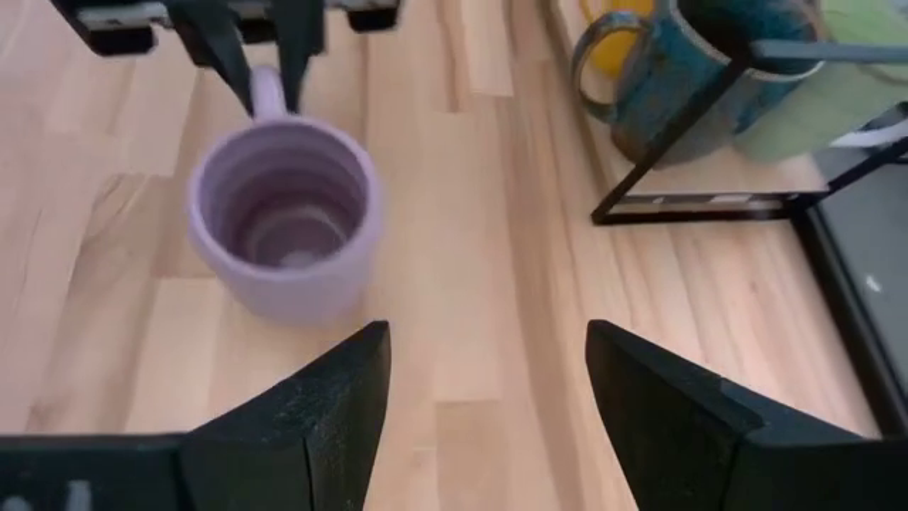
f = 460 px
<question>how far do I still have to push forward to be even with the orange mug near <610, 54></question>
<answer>The orange mug near <610, 54> is 0.317 metres ahead.</answer>
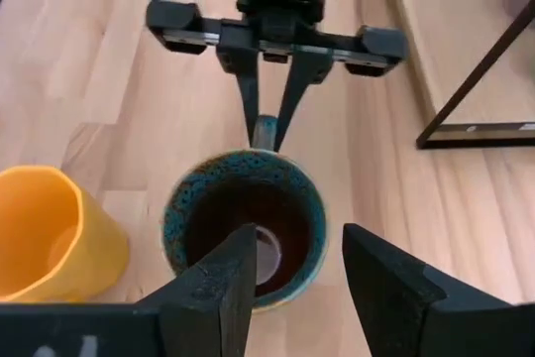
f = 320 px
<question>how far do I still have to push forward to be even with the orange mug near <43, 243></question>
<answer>The orange mug near <43, 243> is 0.139 metres ahead.</answer>
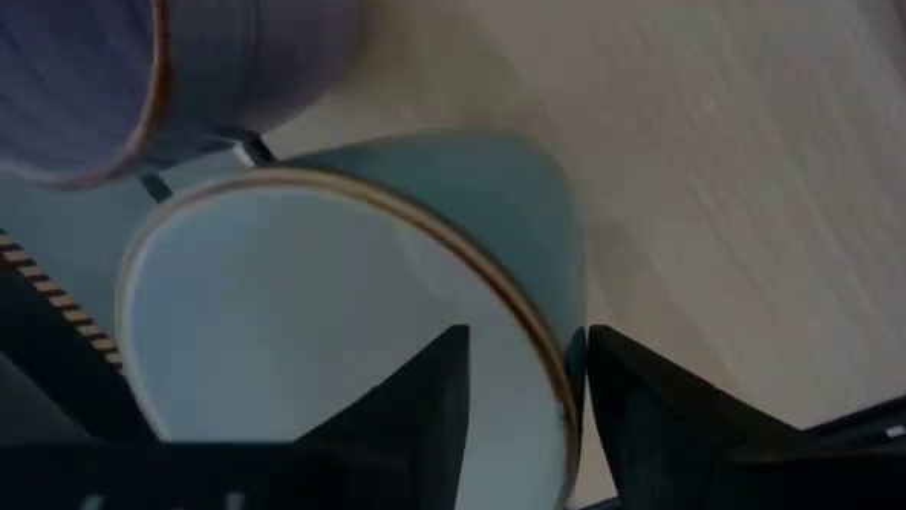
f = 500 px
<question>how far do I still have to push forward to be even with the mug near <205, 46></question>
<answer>The mug near <205, 46> is 0.009 metres ahead.</answer>
